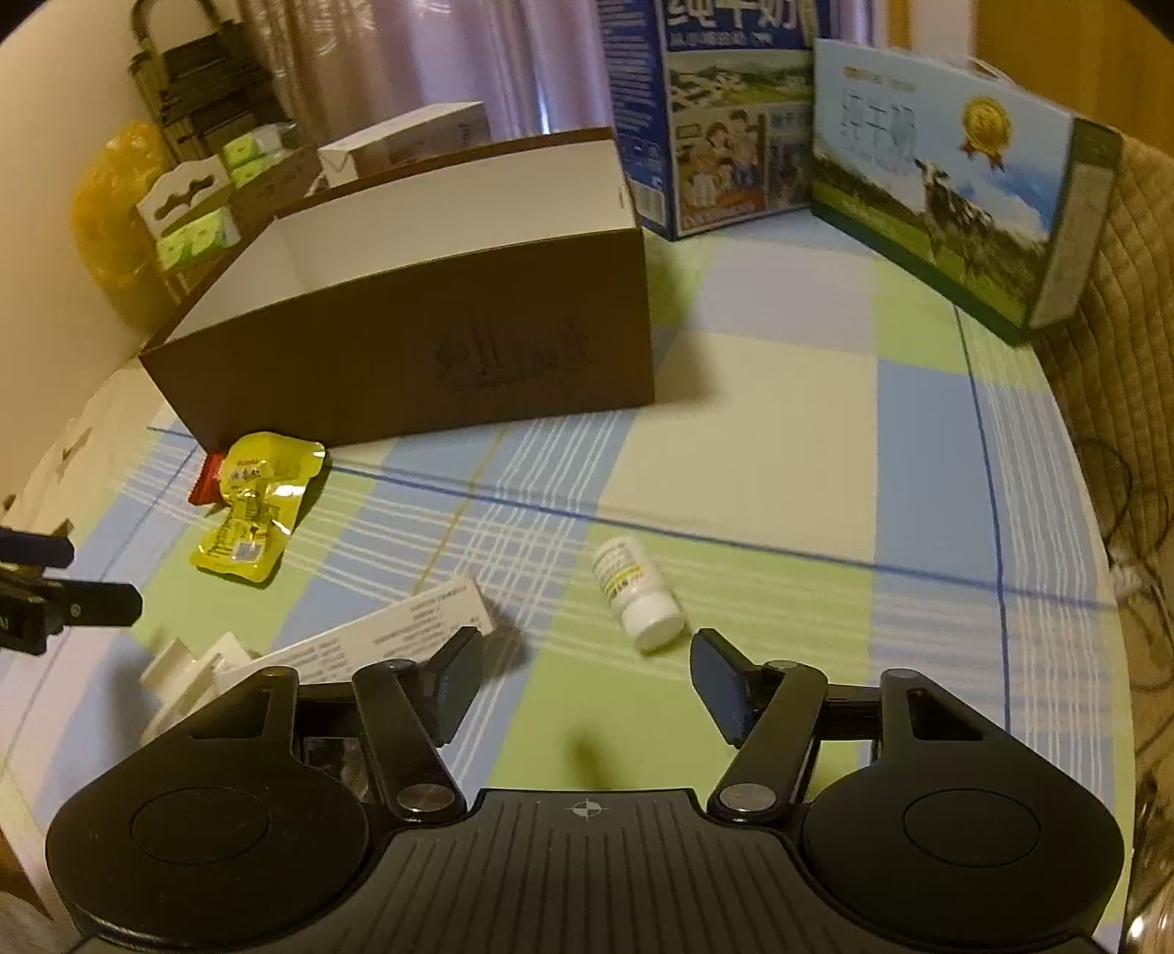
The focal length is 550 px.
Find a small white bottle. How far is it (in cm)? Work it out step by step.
Position in the image: (637, 593)
Edge pixels: (606, 542), (668, 645)
Size in pixels = sqrt((668 - 606)**2 + (645 - 542)**2) = 120 px
True size ~ 5.4 cm
Distance from the camera = focal length * true size / size in pixels = 550 * 5.4 / 120 = 24.8 cm
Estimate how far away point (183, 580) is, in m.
0.299
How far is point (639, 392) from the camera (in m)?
0.324
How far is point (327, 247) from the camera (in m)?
0.461
